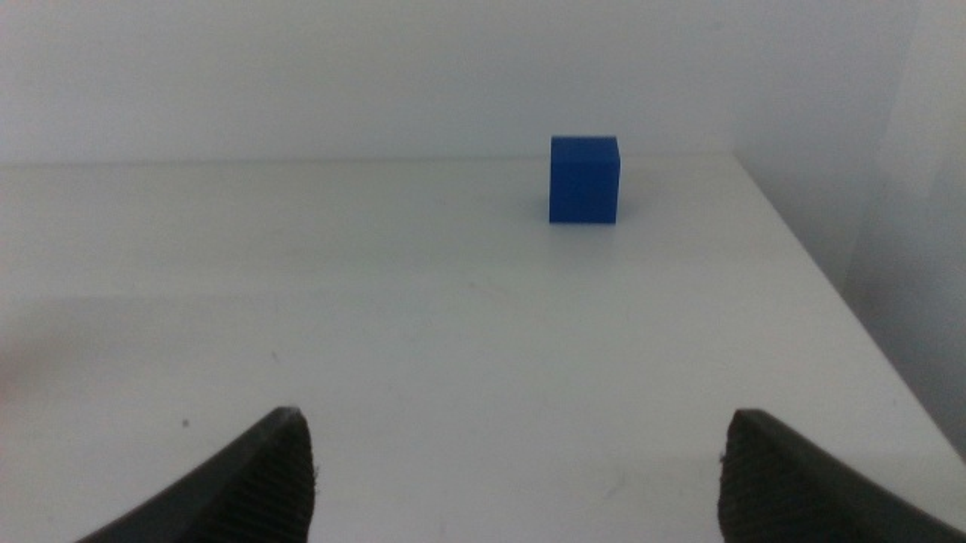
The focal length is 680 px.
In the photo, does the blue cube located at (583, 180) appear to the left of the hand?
No
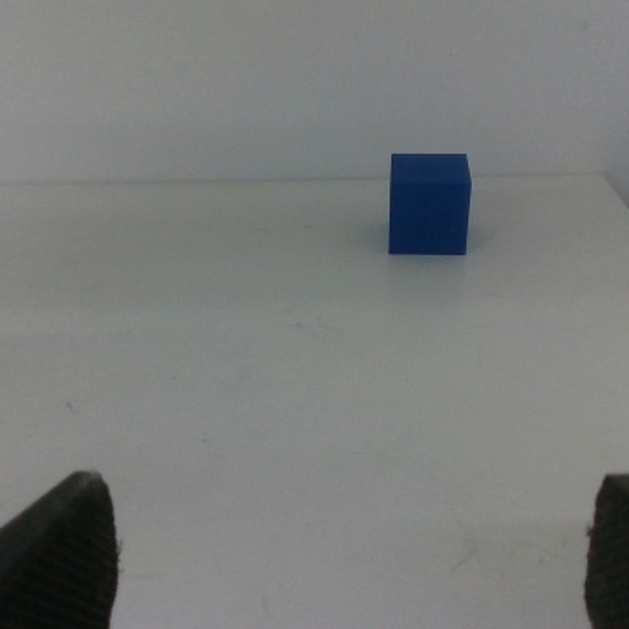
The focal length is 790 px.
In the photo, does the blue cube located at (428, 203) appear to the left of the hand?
No
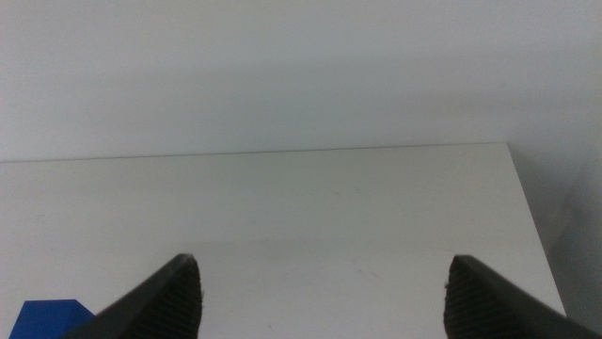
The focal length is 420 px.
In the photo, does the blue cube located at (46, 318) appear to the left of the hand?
Yes
